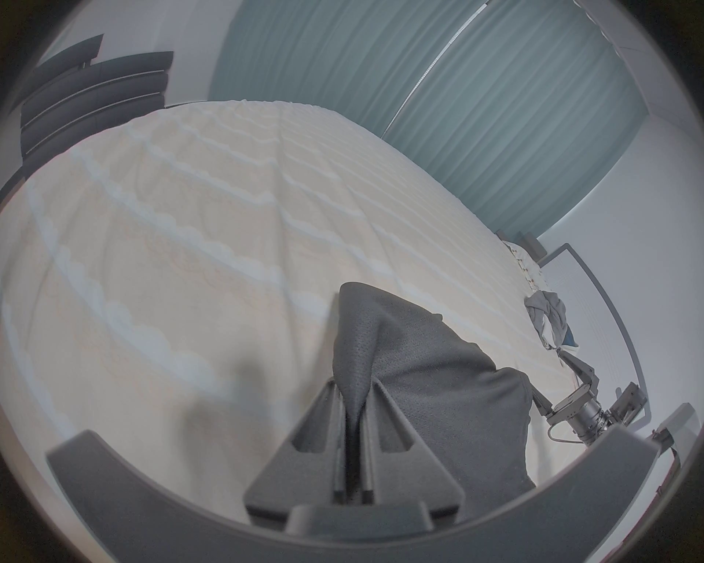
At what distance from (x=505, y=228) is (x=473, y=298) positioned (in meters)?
1.790

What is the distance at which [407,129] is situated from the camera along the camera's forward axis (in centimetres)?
111.6

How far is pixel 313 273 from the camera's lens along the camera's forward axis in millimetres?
155

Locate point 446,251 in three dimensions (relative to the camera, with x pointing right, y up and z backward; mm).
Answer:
(186, 59, -348)

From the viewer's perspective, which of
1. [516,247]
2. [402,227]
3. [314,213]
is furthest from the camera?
[516,247]

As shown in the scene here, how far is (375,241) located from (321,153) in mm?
234

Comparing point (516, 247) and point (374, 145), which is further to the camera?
point (516, 247)

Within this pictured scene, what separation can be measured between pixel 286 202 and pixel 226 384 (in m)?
0.173

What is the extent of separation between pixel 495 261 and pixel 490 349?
54.2 cm

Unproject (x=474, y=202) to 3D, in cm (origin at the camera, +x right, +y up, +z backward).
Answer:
(103.9, 67.4, -137.1)

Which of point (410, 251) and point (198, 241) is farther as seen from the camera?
point (410, 251)

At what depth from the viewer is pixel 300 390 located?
0.099 m

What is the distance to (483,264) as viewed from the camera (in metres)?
0.468

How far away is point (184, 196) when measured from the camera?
0.125m

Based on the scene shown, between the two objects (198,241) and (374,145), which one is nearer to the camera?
(198,241)

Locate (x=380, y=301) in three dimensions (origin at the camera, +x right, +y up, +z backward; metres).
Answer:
(0.021, -0.014, -0.135)

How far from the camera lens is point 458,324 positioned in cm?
22.9

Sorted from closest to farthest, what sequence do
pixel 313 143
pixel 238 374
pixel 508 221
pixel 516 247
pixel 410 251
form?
pixel 238 374, pixel 410 251, pixel 313 143, pixel 516 247, pixel 508 221

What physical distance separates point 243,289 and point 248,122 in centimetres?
35.5

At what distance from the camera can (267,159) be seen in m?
0.214

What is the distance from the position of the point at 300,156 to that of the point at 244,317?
0.276 meters

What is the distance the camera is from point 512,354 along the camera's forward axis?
0.922 feet

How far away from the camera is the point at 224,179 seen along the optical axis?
15.8cm
